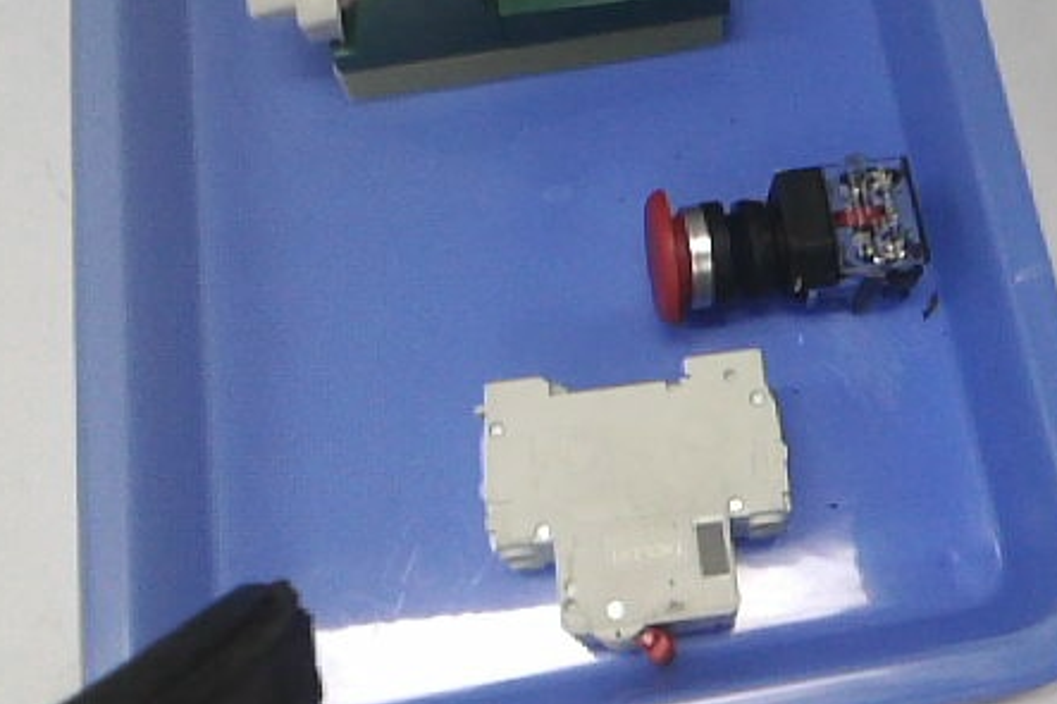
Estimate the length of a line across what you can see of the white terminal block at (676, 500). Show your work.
True span ≈ 7.7 cm
Opposite edges: (488, 525), (788, 486)
Span in the image = √((788 − 488)² + (525 − 486)²) = 303 px
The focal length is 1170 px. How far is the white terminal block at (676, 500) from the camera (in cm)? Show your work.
Distance = focal length × true span ÷ span in the image = 1170 × 7.7 ÷ 303 = 29.7 cm
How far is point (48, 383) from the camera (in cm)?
34.4
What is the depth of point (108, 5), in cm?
35.0
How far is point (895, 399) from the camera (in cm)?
33.8
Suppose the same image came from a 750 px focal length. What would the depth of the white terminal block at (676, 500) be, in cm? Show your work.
Distance = focal length × true span ÷ span in the image = 750 × 7.7 ÷ 303 = 19.1 cm
